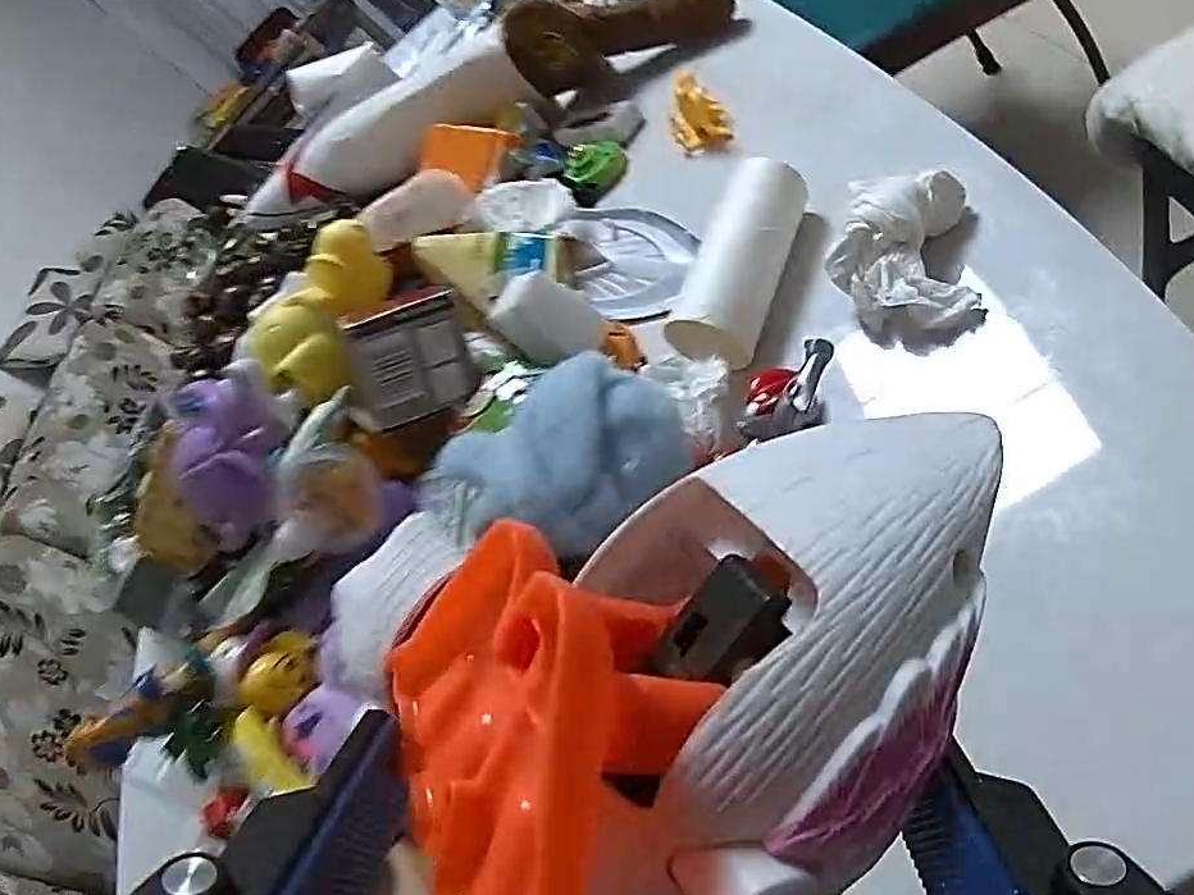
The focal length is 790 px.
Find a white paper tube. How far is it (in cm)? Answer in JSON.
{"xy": [748, 237], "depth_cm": 33.2}
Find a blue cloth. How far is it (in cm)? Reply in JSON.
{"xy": [591, 444], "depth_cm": 25.1}
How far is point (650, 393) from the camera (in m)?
0.264
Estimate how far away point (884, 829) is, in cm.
8.9
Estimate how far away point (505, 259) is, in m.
0.371
